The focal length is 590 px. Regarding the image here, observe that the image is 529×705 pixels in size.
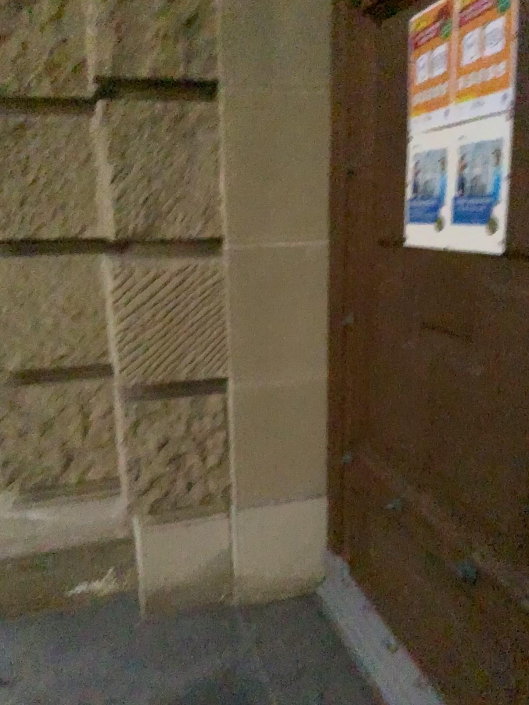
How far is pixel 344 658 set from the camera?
81.4 inches

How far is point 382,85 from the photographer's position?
69.7 inches

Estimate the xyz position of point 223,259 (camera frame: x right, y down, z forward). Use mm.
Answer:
(-142, -304, 2072)

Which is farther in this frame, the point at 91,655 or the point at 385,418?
the point at 91,655

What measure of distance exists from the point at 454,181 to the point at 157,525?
64.4 inches

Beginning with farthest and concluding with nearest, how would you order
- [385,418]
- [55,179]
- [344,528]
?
[344,528] → [55,179] → [385,418]

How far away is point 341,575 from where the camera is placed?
2.38 m

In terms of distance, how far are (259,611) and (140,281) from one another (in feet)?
4.55

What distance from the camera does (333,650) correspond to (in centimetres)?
211

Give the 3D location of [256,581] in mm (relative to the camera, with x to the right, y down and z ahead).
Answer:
(-29, 965, 2391)

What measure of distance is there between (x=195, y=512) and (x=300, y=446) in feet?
1.61

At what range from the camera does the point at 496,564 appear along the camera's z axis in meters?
1.41

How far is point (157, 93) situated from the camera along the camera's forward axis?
1.95 meters

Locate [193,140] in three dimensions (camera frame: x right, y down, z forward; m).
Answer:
(-0.24, -0.69, 1.98)

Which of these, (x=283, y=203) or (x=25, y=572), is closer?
(x=283, y=203)

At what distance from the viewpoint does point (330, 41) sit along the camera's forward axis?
1.97 metres

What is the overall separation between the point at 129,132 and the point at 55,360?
0.96 meters

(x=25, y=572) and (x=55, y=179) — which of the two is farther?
(x=25, y=572)

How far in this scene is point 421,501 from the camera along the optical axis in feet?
5.67

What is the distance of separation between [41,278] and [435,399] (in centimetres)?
154

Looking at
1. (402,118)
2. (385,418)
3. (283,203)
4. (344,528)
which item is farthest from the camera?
(344,528)

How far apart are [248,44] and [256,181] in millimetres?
434

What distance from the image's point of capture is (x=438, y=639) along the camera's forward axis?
170 cm
